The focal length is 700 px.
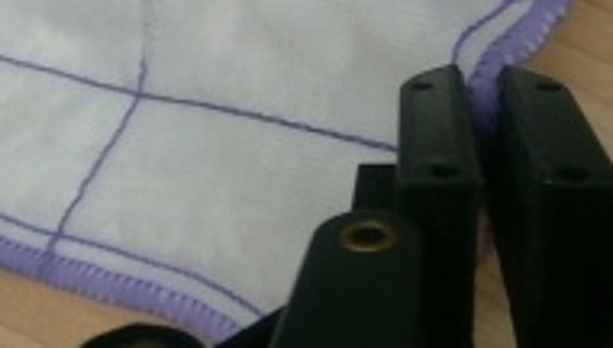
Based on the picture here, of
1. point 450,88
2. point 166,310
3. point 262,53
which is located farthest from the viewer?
point 262,53

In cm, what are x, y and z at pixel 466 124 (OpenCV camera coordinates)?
(2.1, -0.6, 8.8)

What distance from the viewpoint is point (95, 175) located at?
0.169 metres

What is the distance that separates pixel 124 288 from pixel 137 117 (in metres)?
0.044

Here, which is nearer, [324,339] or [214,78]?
[324,339]

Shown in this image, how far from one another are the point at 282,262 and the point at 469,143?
0.064m

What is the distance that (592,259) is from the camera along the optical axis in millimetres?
74

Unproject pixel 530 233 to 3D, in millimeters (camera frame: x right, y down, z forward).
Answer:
(25, 7, 76)

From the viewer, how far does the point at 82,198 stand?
16.6cm

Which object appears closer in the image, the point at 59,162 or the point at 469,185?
the point at 469,185

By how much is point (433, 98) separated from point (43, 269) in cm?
9.8

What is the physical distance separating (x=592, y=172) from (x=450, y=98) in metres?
0.026

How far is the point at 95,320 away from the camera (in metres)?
0.149

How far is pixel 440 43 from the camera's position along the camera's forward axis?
0.147 metres

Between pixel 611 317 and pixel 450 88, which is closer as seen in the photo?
pixel 611 317

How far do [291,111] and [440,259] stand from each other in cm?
8.5

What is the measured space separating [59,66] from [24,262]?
5.3cm

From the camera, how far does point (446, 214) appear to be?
0.249ft

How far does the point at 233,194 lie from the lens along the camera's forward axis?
0.152 metres

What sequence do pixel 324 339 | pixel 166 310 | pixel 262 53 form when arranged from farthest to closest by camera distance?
pixel 262 53 → pixel 166 310 → pixel 324 339

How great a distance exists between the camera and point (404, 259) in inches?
2.72

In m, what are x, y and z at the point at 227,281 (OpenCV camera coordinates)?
(-0.014, 0.020, 0.142)

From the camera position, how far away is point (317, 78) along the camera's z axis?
0.157 m
